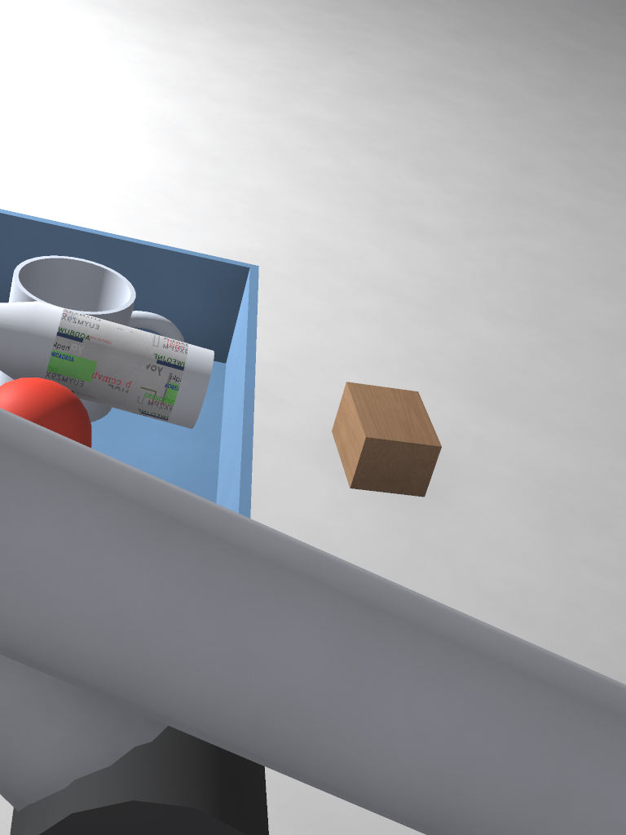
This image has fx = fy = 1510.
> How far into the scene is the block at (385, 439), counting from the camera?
35.6 in
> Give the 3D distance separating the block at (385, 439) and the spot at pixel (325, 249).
13.9 in
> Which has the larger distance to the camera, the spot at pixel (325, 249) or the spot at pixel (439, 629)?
the spot at pixel (325, 249)
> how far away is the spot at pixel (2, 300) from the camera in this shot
38.7 in
